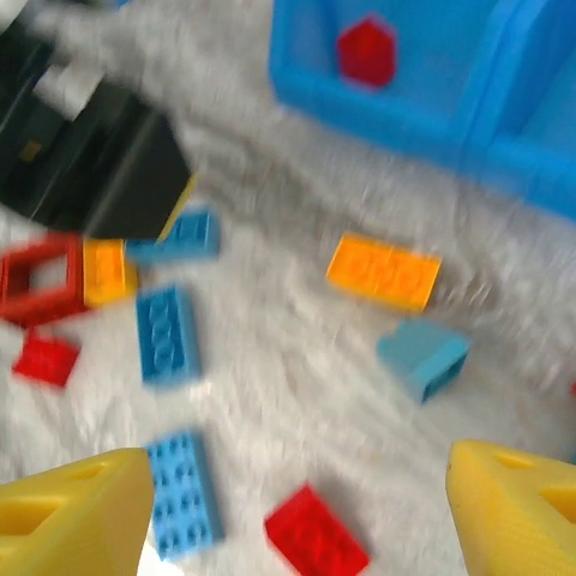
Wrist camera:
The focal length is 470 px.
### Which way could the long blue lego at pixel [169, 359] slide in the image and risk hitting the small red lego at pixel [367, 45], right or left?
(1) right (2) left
1

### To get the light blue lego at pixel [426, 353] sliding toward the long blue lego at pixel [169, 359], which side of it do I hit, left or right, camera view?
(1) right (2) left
1

